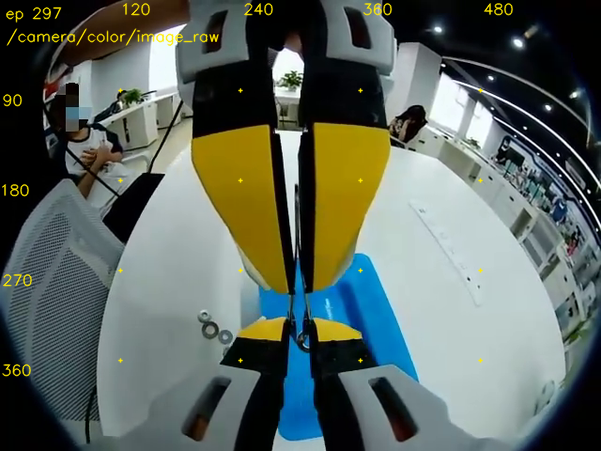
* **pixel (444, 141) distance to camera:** 2074 millimeters
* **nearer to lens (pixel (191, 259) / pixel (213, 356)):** pixel (213, 356)
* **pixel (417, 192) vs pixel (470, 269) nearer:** pixel (470, 269)
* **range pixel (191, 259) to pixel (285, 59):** 3792 millimeters
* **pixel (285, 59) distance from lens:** 2524 millimeters
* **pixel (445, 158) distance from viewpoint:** 2204 millimeters
